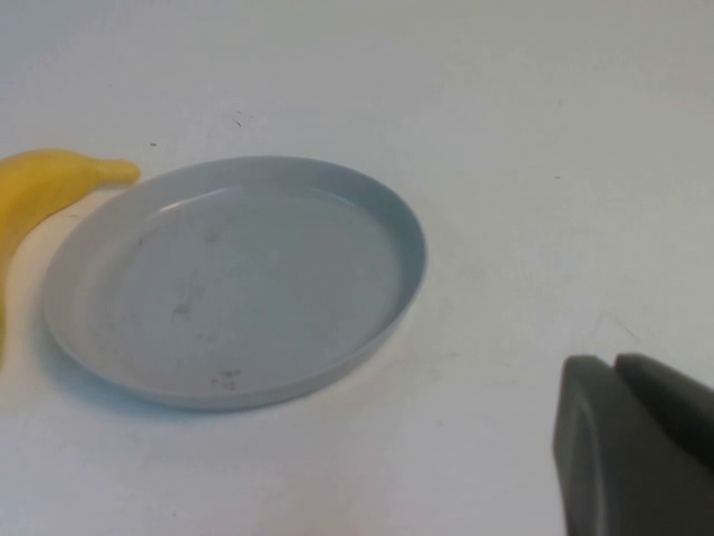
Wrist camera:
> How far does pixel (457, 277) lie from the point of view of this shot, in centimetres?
roughly 34.0 centimetres
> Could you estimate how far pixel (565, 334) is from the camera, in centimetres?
roughly 31.0 centimetres
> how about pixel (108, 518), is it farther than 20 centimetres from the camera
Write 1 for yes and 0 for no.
1
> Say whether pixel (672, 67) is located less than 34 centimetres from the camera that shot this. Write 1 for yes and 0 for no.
0
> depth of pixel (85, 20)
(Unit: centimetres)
roughly 60.4 centimetres
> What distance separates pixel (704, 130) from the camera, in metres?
roughly 0.450 metres
